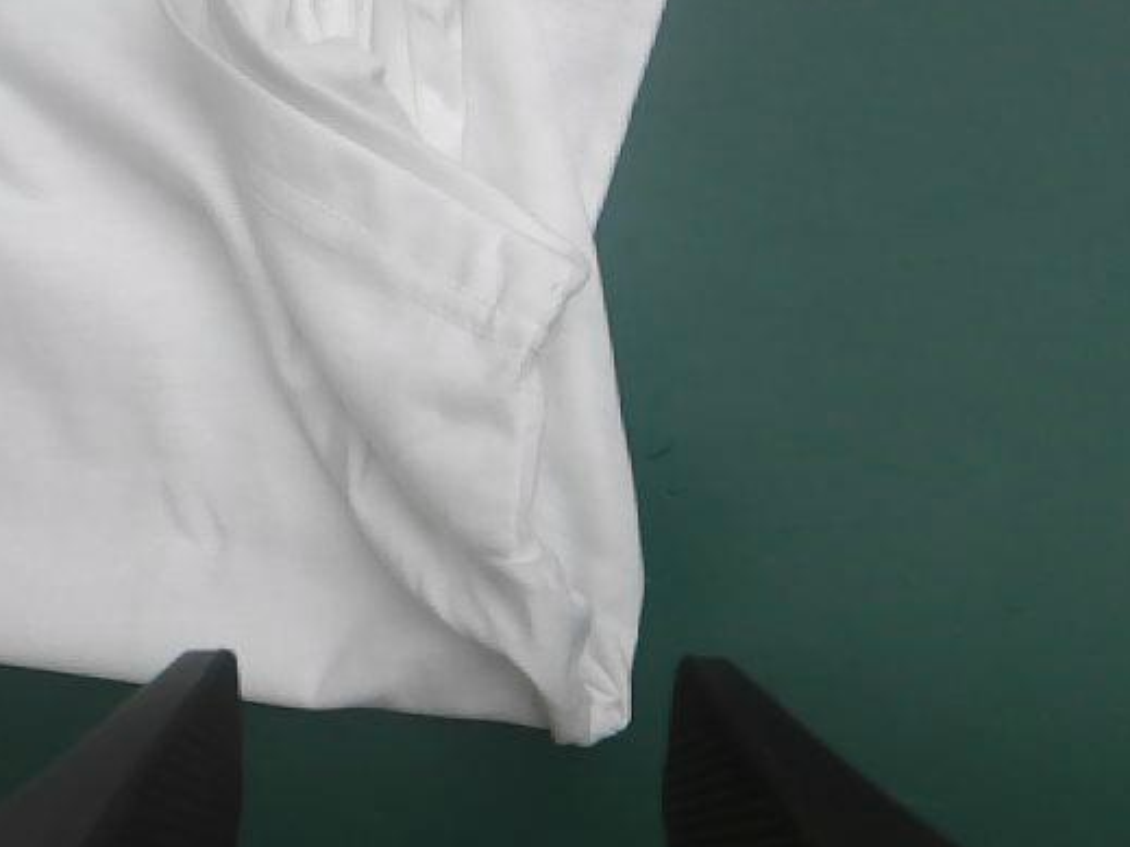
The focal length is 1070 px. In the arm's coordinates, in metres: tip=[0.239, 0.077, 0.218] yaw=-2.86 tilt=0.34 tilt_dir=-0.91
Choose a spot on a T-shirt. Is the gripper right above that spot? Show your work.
T-shirt: pixel (175, 301)
Going straight down, the gripper lands at: (509, 584)
Offset right in the image ≈ -0.085 m
Offset up in the image ≈ 0.060 m
Image right, in the arm's axes = (cos(yaw), sin(yaw)) = (cos(-2.86), sin(-2.86)) = (-0.961, -0.278)
Image up, in the arm's axes = (-sin(yaw), cos(yaw)) = (0.278, -0.961)
Move = offset right · image right + offset up · image up = -0.085 · (-0.961, -0.278) + 0.060 · (0.278, -0.961) = (0.098, -0.034) m
Target = tip + move = (0.239, 0.077) + (0.098, -0.034) = (0.337, 0.043) m
Length of the move = √(0.098² + (-0.034)²) = 0.104 m
Lined up (within 0.02 m)? 0.104 ≥ 0.02, so no
